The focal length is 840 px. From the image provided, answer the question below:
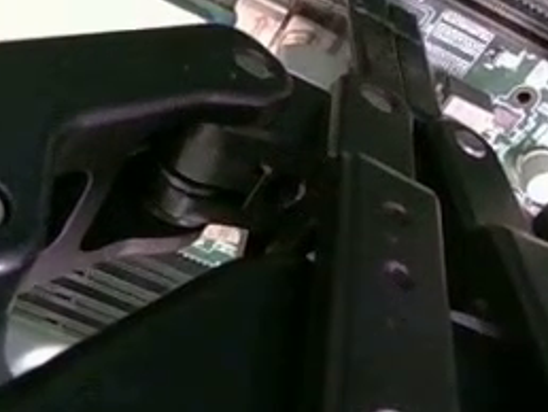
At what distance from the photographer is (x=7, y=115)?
84mm

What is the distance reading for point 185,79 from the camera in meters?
0.104

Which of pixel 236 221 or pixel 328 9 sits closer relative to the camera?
pixel 236 221

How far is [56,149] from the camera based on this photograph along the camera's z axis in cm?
8.6

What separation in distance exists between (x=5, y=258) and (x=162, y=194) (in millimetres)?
39

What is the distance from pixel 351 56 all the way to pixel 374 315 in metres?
0.070

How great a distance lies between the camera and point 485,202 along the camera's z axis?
0.111 metres

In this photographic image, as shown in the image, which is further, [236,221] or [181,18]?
[181,18]

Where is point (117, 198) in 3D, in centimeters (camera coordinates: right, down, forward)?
(-2.0, -0.1, 10.9)

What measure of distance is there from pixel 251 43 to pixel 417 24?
48 mm

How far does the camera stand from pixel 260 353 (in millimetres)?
78

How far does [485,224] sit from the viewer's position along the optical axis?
0.346 ft

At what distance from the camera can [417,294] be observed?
8.3 cm

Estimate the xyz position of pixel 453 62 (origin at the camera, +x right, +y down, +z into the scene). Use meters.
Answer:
(0.035, -0.028, 0.160)

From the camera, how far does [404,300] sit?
8.1 centimetres

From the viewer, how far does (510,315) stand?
0.091 metres

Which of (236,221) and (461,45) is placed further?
(461,45)

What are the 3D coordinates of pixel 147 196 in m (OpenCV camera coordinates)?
(-0.016, -0.001, 0.110)

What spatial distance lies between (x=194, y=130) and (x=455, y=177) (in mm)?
36

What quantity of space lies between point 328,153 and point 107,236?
2.9cm

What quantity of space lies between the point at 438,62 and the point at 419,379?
9.9 centimetres
